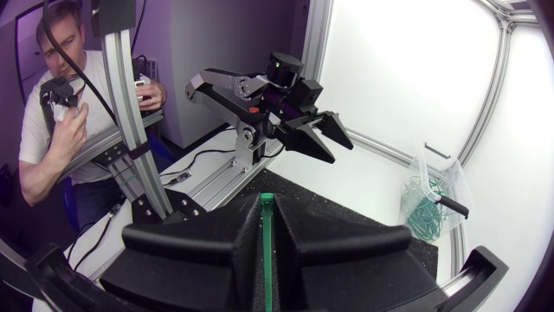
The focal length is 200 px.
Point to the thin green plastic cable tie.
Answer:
(267, 247)

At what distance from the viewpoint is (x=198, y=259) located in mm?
37

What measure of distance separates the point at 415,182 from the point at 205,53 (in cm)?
158.5

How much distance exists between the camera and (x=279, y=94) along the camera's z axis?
37.7 centimetres

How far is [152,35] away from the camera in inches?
43.89

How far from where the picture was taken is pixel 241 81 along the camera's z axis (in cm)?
39.5

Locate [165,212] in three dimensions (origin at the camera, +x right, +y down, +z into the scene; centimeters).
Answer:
(-18.9, 12.2, 31.1)

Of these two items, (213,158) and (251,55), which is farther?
(251,55)

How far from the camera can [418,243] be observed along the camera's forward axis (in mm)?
368

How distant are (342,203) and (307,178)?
5.02 inches

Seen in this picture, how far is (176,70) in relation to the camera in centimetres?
124.6

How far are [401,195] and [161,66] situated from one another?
1624 mm

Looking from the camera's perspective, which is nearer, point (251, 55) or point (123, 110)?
point (123, 110)

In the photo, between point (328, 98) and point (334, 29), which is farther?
point (328, 98)

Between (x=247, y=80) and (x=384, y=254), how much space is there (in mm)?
393

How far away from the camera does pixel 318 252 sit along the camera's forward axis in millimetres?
37

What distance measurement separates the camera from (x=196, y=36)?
4.084 ft

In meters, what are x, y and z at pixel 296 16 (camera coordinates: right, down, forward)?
(0.398, -1.880, 2.380)
